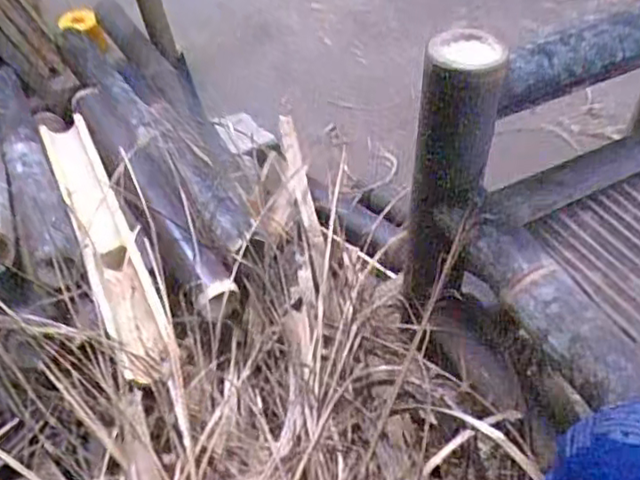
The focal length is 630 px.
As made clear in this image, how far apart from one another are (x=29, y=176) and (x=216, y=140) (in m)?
0.28

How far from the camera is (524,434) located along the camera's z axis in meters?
0.72

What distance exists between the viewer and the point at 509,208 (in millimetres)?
703

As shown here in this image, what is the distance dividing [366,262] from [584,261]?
448 millimetres

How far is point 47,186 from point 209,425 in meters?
0.38

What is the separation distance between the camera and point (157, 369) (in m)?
0.75

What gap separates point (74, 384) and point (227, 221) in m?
0.28

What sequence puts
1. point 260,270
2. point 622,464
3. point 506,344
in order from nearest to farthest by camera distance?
1. point 622,464
2. point 506,344
3. point 260,270

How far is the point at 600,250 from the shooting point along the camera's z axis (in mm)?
656

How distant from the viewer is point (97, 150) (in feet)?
3.08

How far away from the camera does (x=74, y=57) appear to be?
3.651 ft

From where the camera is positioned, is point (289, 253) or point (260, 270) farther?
point (289, 253)

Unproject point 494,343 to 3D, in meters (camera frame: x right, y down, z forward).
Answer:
(0.196, 0.116, 0.712)

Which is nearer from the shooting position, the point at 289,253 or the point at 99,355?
the point at 99,355

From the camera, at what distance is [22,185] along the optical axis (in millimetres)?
836

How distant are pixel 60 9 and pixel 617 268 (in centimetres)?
119.4

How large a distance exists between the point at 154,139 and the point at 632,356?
2.264ft

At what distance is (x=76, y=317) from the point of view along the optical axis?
0.75 meters

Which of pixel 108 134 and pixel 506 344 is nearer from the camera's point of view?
pixel 506 344

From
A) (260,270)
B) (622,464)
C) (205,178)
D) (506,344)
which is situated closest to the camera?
(622,464)

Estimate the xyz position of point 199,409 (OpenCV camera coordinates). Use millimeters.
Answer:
(-146, 206, 770)

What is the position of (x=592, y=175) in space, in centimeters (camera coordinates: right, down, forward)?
(31.0, -7.3, 72.1)

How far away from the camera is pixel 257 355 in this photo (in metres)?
0.79
